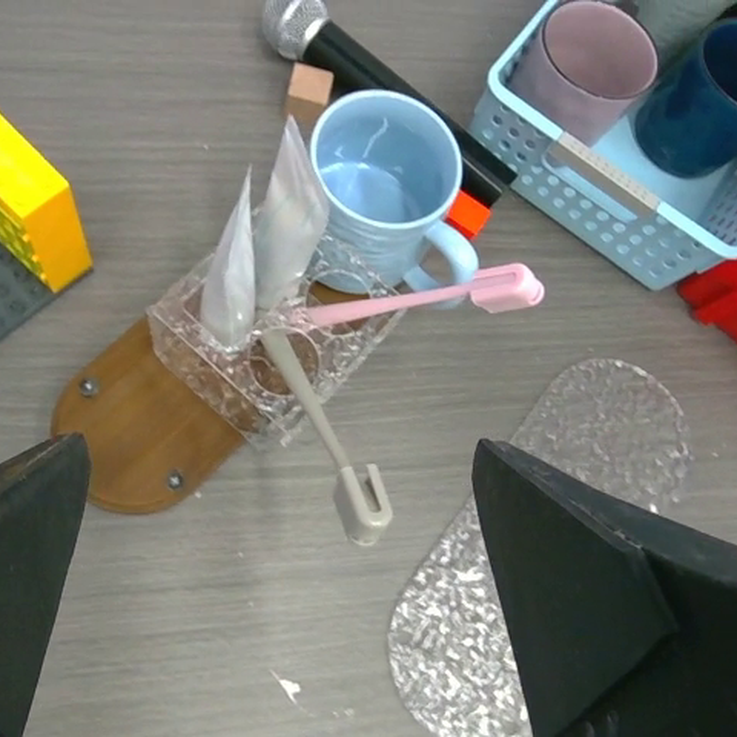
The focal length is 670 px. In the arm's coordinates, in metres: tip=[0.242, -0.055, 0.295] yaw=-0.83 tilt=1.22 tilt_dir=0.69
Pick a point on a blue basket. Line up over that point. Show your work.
Blue basket: at (667, 223)
Spot straight below the gripper: (217, 551)
Error right in the image ≈ 0.291 m
Error up in the image ≈ 0.210 m
Image right, in the arm's axes = (cos(yaw), sin(yaw)) = (cos(-0.83), sin(-0.83)) = (0.675, -0.738)
Image up, in the arm's axes = (-sin(yaw), cos(yaw)) = (0.738, 0.675)
Move = error right × image right + error up × image up = 0.291 × (0.675, -0.738) + 0.210 × (0.738, 0.675) = (0.351, -0.073) m
Target = tip + move = (0.242, -0.055) + (0.351, -0.073) = (0.593, -0.128) m
Length of the move = √(0.351² + (-0.073)²) = 0.359 m
Lined up before moving (within 0.02 m)? 0.359 ≥ 0.02, so no
